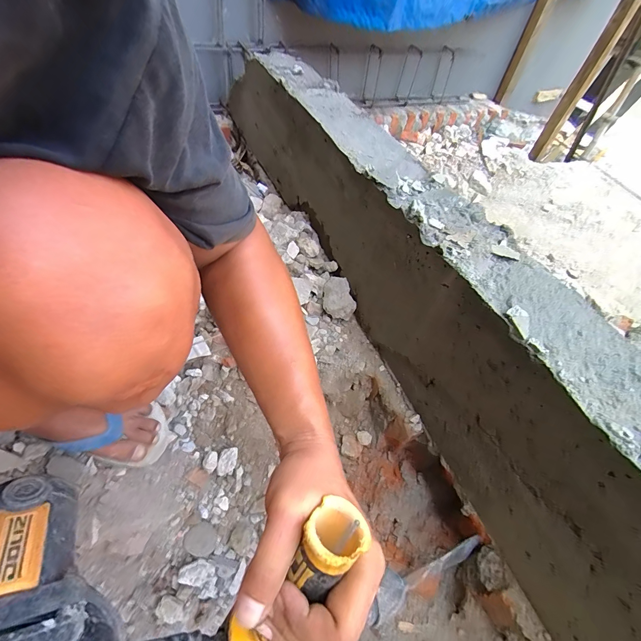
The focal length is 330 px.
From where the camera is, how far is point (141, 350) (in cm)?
15.6

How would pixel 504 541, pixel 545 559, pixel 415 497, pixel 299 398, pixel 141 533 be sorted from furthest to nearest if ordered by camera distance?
pixel 415 497 → pixel 141 533 → pixel 504 541 → pixel 545 559 → pixel 299 398

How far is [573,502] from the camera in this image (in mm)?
319

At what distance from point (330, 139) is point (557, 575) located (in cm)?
69.2

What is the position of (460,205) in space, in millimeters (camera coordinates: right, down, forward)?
(206, -169, 486)

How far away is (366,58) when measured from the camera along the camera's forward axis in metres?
1.371

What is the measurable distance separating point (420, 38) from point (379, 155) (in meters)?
1.250

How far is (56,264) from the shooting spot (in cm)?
12.5

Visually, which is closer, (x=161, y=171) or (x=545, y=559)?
(x=161, y=171)

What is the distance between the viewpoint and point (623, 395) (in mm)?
308

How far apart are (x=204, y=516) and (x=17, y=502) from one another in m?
0.291

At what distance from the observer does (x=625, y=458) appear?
26.8 centimetres

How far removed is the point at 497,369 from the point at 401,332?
0.558 ft

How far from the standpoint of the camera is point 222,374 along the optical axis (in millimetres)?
560

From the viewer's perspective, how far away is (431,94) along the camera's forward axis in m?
1.624

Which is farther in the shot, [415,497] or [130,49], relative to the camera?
[415,497]

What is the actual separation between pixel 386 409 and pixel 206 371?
315mm

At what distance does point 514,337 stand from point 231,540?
0.490 m

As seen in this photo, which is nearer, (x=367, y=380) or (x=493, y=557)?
(x=493, y=557)

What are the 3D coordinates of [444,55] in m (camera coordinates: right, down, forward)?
(0.539, -1.152, 1.431)

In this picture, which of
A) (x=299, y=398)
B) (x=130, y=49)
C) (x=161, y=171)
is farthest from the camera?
(x=299, y=398)

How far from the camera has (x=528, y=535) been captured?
374 mm

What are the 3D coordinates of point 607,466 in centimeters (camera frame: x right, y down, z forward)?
(24.5, 12.5, 28.1)
